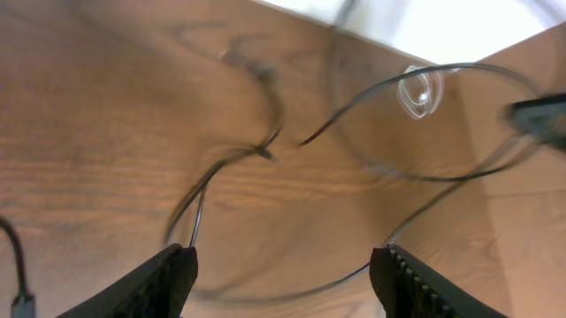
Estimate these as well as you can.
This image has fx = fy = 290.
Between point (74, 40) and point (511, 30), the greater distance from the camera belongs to point (511, 30).
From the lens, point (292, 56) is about 51.5 centimetres away.
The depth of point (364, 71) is 63.5 centimetres.
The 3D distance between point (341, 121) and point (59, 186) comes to 44.2 centimetres.
